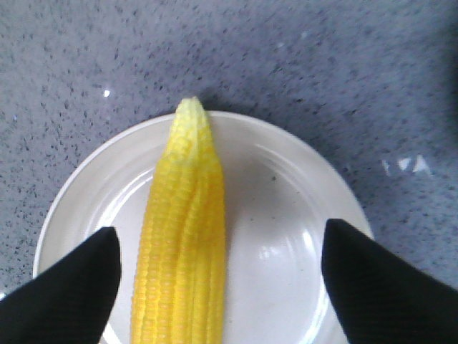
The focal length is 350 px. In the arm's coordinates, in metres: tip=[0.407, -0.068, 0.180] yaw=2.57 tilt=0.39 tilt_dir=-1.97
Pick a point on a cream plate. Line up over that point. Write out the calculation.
Cream plate: at (283, 190)
Going straight down, the gripper lands at: (231, 207)
Offset right in the image ≈ 0.031 m
Offset up in the image ≈ 0.011 m
Image right, in the arm's axes = (cos(yaw), sin(yaw)) = (cos(2.57), sin(2.57)) = (-0.841, 0.541)
Image up, in the arm's axes = (-sin(yaw), cos(yaw)) = (-0.541, -0.841)
Move = offset right * image right + offset up * image up = 0.031 * (-0.841, 0.541) + 0.011 * (-0.541, -0.841) = (-0.032, 0.008) m
Goal = tip + move = (0.407, -0.068) + (-0.032, 0.008) = (0.375, -0.060) m
Distance to move = sqrt((-0.032)^2 + 0.008^2) = 0.033 m
Lined up to begin with (within 0.02 m)? 0.033 >= 0.02, so no
